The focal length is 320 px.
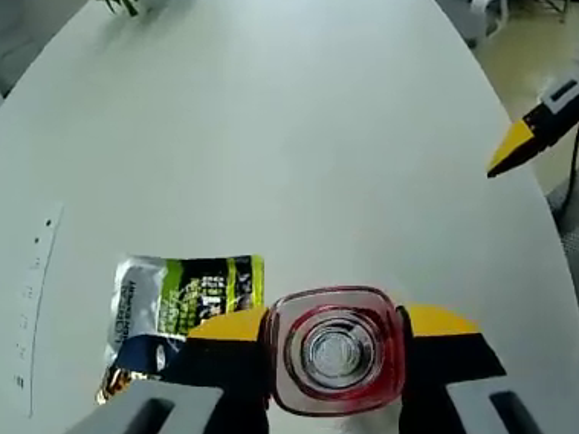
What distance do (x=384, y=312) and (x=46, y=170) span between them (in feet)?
1.808

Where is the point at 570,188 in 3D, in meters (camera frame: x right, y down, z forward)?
(0.266, -0.013, 0.221)

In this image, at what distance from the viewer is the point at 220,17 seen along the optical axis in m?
0.519

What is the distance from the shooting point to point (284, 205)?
0.998 feet

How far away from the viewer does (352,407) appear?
0.079 meters

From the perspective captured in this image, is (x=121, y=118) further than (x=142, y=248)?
Yes

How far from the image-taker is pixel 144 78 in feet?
1.539

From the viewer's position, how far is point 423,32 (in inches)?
15.11

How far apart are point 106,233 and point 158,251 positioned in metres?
0.085

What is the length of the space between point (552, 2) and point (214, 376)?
287.7cm

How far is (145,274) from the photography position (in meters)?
0.295

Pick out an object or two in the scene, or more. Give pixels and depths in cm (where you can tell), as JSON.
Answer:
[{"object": "clear red-tinted cap", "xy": [336, 352]}, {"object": "green sachet", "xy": [188, 295], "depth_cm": 27.6}, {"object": "white table", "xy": [283, 69], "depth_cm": 39.9}]

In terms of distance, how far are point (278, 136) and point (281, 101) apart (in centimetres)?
5.6

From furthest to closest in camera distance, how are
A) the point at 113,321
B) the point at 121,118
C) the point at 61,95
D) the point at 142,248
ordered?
the point at 61,95, the point at 121,118, the point at 142,248, the point at 113,321

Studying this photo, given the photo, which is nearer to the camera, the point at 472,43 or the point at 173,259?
the point at 173,259

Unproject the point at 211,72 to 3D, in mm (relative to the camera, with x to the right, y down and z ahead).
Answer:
(-119, -207, 431)

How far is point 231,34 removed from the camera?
47.6cm

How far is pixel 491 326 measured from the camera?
0.213 m
